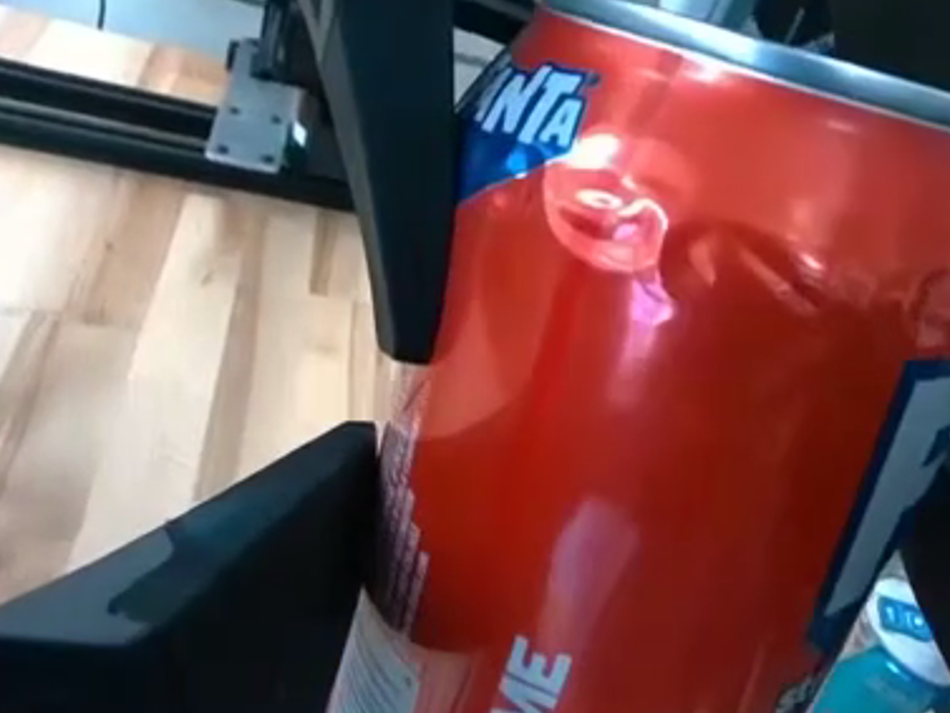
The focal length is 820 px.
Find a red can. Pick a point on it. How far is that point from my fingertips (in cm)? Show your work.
Where the fingertips would meet: at (634, 460), depth ≈ 11.0 cm
Red can: at (729, 288), depth ≈ 6.8 cm
Ahead = object depth − fingertip depth = 6.8 − 11.0 = -4.2 cm
Right of the fingertips ≈ 0.4 cm
Down from the fingertips ≈ -2.1 cm
Distance = √(ahead² + right² + down²) = √((-4.2)² + 0.4² + (-2.1)²) = 4.7 cm
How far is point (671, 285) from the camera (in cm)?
6.9
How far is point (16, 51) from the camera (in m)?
0.596
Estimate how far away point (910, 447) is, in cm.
7.7
